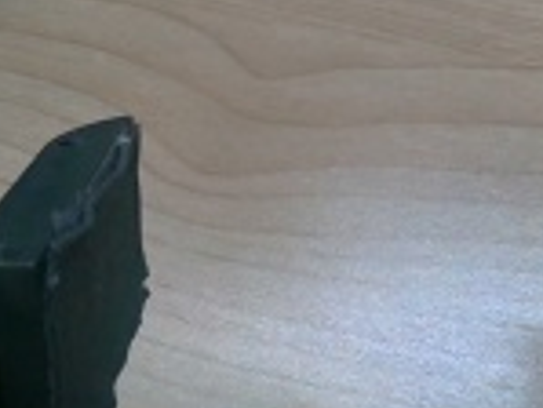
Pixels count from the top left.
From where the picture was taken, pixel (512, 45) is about 16.5 cm away.
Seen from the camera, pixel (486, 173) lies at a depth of 15.5 cm.
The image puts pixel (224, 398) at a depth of 14.8 cm.
